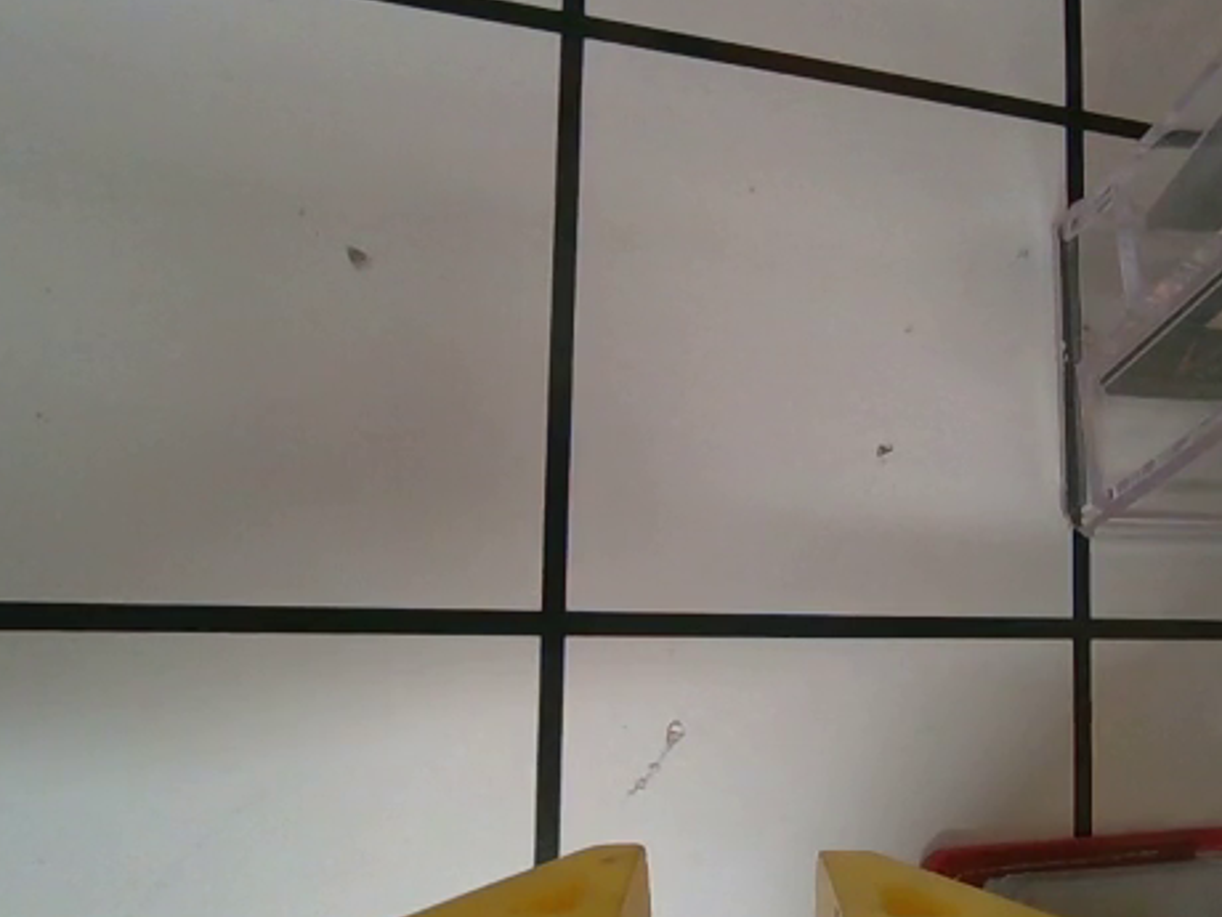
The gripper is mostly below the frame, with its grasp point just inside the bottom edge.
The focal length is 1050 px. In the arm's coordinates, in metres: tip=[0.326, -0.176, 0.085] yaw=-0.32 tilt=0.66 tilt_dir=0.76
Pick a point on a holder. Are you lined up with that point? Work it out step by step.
Holder: at (1204, 846)
Spot straight below the gripper: (563, 782)
Offset right in the image: about 0.123 m
Offset up in the image: about -0.017 m
Image right, in the arm's axes = (cos(yaw), sin(yaw)) = (cos(-0.32), sin(-0.32)) = (0.949, -0.315)
Image up, in the arm's axes = (-sin(yaw), cos(yaw)) = (0.315, 0.949)
Move = offset right * image right + offset up * image up = 0.123 * (0.949, -0.315) + (-0.017) * (0.315, 0.949) = (0.111, -0.055) m
Goal = tip + move = (0.326, -0.176) + (0.111, -0.055) = (0.437, -0.231) m
Distance to move = sqrt(0.111^2 + (-0.055)^2) = 0.124 m
Lined up (within 0.02 m)? 0.124 >= 0.02, so no
